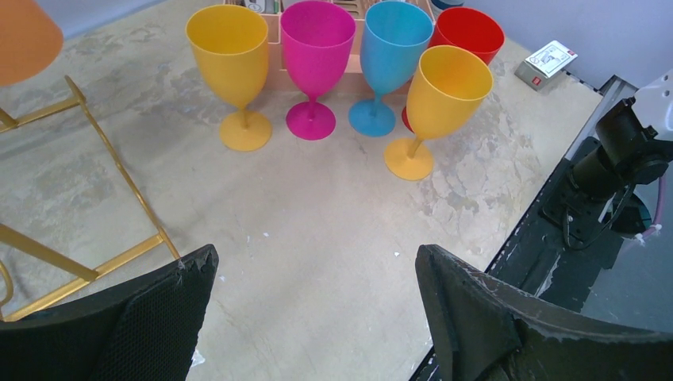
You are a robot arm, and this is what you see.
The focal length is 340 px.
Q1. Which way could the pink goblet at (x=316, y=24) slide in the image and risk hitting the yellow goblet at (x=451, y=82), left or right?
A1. right

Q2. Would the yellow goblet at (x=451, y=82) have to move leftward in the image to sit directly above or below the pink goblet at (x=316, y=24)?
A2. yes

